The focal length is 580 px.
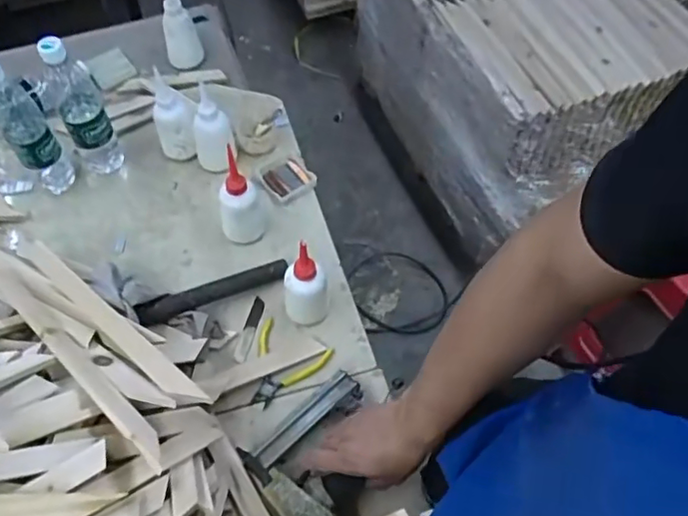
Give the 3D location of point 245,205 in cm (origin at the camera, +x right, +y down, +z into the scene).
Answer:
(-13.7, -7.2, 79.3)

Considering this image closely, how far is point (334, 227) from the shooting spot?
5.474ft

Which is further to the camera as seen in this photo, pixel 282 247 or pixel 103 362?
pixel 282 247

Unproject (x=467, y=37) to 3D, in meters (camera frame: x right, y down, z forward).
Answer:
(0.269, -0.481, 1.319)

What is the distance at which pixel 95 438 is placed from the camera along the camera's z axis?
1.924ft

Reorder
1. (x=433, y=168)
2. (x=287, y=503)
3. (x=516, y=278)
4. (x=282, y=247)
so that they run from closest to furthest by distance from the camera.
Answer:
(x=516, y=278) < (x=287, y=503) < (x=282, y=247) < (x=433, y=168)

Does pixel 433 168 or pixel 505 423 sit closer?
pixel 505 423

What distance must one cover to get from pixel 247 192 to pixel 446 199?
0.870m

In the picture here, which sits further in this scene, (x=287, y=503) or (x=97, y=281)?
(x=97, y=281)

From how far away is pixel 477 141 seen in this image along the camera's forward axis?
1345 millimetres

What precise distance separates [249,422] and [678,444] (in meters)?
0.554

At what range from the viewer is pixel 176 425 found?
66.0 cm

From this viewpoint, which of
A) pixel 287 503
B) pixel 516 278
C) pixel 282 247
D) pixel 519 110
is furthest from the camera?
pixel 519 110

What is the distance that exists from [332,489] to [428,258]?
105.4 cm

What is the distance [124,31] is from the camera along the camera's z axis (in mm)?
1111

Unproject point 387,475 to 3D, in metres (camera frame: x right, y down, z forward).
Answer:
(0.046, 0.231, 0.600)

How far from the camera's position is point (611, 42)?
1287 mm

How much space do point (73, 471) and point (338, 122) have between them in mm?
1529

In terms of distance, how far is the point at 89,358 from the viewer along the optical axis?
0.642 meters

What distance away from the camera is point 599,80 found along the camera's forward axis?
1.233m

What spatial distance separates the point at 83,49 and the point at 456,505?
1017mm

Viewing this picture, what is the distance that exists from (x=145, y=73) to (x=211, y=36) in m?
0.171

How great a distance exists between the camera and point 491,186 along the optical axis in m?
1.328
